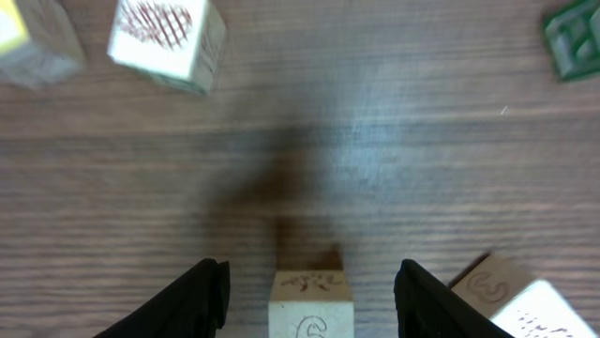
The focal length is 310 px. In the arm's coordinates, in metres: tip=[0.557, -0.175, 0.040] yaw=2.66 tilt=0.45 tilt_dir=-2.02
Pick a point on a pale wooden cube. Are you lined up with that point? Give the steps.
Pale wooden cube: at (311, 303)
Spot straight below the gripper: (300, 244)
Error right in the picture ≈ 0.005 m
Error up in the picture ≈ -0.013 m
Picture right, in the arm's axes = (cos(yaw), sin(yaw)) = (cos(2.66), sin(2.66)) = (-0.886, 0.463)
Picture up, in the arm's axes = (-sin(yaw), cos(yaw)) = (-0.463, -0.886)
Move = error right × picture right + error up × picture up = 0.005 × (-0.886, 0.463) + (-0.013) × (-0.463, -0.886) = (0.002, 0.014) m
New position = tip + move = (0.557, -0.175) + (0.002, 0.014) = (0.559, -0.161) m
Distance to move = √(0.002² + 0.014²) = 0.014 m
Lined up (within 0.02 m)? 0.014 < 0.02, so yes
